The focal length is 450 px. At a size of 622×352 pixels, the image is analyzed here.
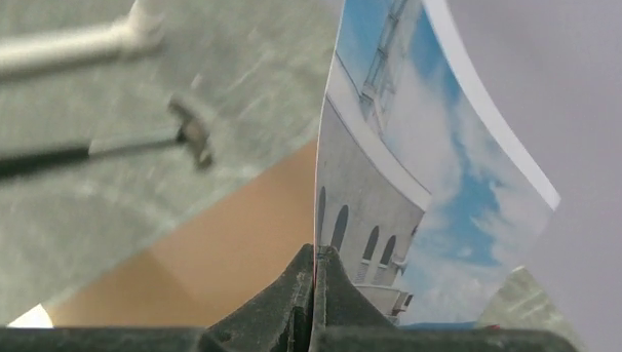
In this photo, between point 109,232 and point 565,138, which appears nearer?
point 109,232

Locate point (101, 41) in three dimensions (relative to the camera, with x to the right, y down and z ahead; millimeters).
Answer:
(-219, -140, 485)

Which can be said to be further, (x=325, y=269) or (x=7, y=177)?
(x=7, y=177)

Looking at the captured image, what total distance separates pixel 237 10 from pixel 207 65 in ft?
0.373

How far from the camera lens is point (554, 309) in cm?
63.0

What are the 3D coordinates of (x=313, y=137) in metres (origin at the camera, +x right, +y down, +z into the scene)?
(0.004, -0.050, 0.578)

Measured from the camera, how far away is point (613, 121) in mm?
491

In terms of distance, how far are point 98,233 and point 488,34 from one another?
49.7 cm

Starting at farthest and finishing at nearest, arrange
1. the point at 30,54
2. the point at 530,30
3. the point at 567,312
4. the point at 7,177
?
the point at 567,312, the point at 530,30, the point at 30,54, the point at 7,177

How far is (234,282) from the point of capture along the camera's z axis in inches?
17.59

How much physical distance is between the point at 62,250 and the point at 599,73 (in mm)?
577

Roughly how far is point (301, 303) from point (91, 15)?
534 mm

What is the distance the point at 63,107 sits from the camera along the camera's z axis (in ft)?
1.505

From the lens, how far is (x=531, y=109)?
553 millimetres

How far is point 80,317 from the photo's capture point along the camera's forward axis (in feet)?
1.243

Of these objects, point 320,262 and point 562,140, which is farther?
point 562,140

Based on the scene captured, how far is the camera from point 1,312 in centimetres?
35.9

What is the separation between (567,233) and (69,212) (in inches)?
23.44

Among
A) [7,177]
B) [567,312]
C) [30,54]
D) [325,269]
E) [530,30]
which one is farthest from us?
[567,312]

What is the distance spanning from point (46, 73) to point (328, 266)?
459 mm

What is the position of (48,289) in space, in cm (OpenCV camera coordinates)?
(-22.0, 9.6, 38.0)

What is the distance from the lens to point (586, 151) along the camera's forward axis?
524 millimetres

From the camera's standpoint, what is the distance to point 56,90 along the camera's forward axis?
46.4 centimetres
